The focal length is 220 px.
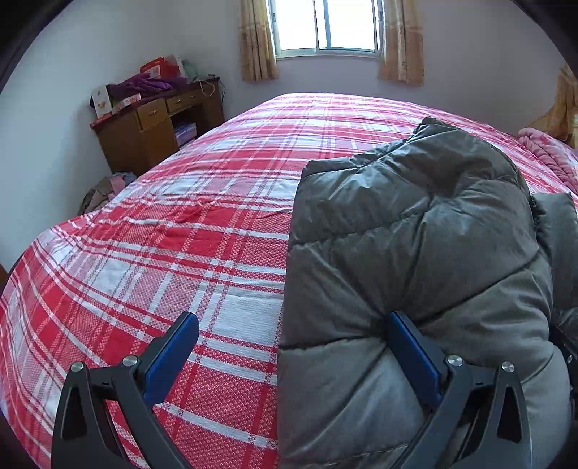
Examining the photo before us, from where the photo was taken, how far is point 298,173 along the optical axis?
28.5cm

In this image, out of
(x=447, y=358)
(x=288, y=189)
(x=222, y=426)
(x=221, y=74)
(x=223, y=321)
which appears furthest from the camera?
(x=221, y=74)

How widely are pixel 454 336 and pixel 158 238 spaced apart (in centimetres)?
26.1

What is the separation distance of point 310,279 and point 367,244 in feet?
0.110

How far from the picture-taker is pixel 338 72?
4.765 feet

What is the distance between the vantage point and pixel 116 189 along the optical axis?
1118mm

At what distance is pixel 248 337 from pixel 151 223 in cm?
19.0

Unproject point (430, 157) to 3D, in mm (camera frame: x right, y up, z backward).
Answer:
(93, 61, -117)

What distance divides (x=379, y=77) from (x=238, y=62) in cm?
129.4

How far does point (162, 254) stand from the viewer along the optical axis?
0.193 meters

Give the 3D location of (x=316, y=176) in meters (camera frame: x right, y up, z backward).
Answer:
(0.018, 0.050, -0.147)

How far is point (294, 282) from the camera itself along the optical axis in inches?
4.26

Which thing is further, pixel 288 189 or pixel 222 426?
pixel 288 189

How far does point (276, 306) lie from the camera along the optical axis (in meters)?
0.152

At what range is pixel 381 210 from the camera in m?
0.114

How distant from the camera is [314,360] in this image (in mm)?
91

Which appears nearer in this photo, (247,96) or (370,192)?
(370,192)
